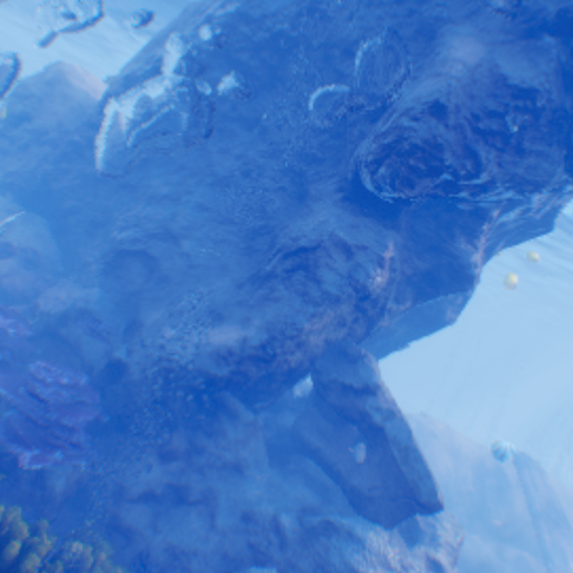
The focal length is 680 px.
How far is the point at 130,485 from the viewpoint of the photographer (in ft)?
39.0

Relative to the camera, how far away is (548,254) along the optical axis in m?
35.2

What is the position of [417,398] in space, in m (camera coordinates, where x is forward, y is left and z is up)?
(64.08, -12.60, -10.19)

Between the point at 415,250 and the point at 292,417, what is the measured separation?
176 inches

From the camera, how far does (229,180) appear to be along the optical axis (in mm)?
13646

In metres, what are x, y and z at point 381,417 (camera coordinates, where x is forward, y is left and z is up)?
(11.80, -1.69, -2.18)

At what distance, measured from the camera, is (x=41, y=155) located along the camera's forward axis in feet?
54.1

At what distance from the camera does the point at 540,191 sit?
1241cm

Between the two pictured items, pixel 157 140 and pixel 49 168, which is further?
pixel 49 168

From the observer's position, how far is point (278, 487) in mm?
12079

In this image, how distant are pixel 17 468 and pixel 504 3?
1085cm

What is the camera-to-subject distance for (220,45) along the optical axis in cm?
1358

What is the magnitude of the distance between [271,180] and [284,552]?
6577 millimetres

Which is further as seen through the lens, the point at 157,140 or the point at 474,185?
the point at 157,140

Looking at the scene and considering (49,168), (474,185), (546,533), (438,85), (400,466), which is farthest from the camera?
(546,533)

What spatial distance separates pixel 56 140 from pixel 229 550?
33.6 feet

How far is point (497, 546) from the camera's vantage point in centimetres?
2228

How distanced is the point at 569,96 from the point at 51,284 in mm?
11023

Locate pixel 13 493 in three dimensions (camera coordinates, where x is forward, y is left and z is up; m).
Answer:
(11.40, 4.17, -3.13)

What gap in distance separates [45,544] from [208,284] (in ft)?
17.8

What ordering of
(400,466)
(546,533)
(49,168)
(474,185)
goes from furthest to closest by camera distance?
1. (546,533)
2. (49,168)
3. (400,466)
4. (474,185)

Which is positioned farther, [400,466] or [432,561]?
[432,561]

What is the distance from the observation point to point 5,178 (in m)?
17.1
